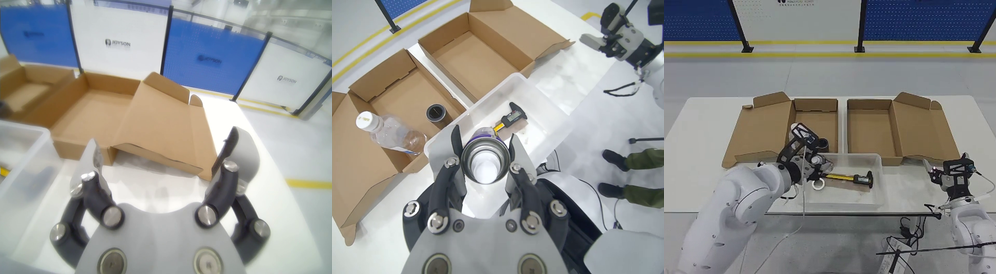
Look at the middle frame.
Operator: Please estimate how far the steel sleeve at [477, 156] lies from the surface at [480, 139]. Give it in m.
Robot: Around 0.015 m.
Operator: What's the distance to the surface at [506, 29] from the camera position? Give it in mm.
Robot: The camera is 411 mm from the surface at [506, 29].
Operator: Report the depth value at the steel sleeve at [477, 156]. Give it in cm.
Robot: The depth is 10.3 cm.
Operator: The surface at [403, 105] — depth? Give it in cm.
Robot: About 39.0 cm.
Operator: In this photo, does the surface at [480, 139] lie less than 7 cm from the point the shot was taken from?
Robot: no
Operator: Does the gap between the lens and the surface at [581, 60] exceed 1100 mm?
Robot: no
